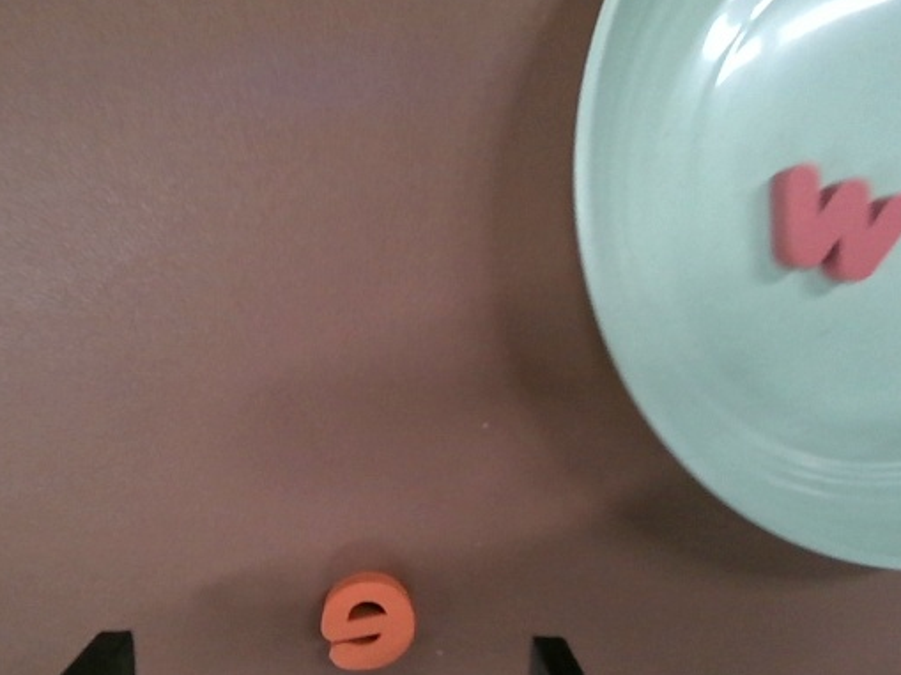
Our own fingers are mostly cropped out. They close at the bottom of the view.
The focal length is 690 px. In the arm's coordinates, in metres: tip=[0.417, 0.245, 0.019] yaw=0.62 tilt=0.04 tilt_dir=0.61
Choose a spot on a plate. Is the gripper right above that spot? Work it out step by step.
Plate: at (790, 383)
Spot straight below the gripper: (339, 612)
Error right in the picture ≈ 0.122 m
Error up in the picture ≈ 0.060 m
Picture right, in the arm's axes = (cos(yaw), sin(yaw)) = (cos(0.62), sin(0.62)) = (0.814, 0.581)
Picture up, in the arm's axes = (-sin(yaw), cos(yaw)) = (-0.581, 0.814)
Move = error right * picture right + error up * picture up = 0.122 * (0.814, 0.581) + 0.060 * (-0.581, 0.814) = (0.064, 0.120) m
Target = tip + move = (0.417, 0.245) + (0.064, 0.120) = (0.481, 0.365) m
Length of the move = sqrt(0.064^2 + 0.120^2) = 0.136 m
Lined up (within 0.02 m)? 0.136 >= 0.02, so no
